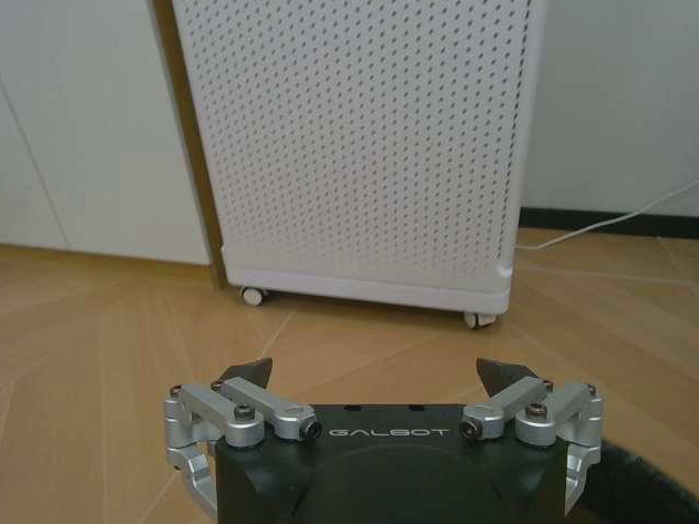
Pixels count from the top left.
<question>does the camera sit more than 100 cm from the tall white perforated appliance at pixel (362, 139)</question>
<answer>no</answer>
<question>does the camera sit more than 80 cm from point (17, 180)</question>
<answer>yes</answer>
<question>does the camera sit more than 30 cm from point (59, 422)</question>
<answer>yes</answer>
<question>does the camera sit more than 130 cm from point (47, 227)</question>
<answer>no</answer>
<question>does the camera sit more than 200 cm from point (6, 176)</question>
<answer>no</answer>
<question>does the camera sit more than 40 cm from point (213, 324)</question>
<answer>yes</answer>
